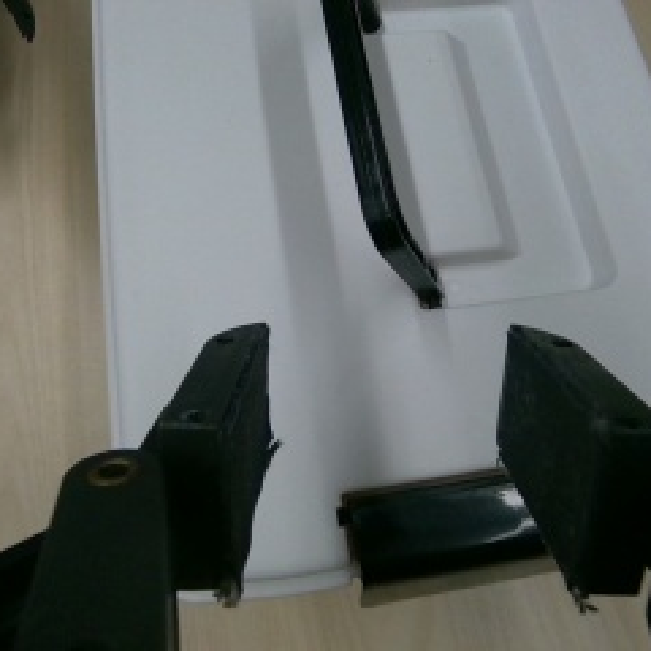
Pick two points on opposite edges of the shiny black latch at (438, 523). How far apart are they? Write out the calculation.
Real size ≈ 2.1 cm
Edge pixels: (431, 482), (447, 570)
Size in pixels = sqrt((447 - 431)^2 + (570 - 482)^2) = 89 px
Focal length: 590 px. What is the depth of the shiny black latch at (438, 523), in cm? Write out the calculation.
Distance from the camera = focal length * real size / size in pixels = 590 * 2.1 / 89 = 13.9 cm
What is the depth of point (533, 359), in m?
0.091
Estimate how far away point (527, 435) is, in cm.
9.2
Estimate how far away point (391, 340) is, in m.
0.158
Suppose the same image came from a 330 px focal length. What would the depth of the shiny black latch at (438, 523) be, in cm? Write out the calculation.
Distance from the camera = focal length * real size / size in pixels = 330 * 2.1 / 89 = 7.8 cm
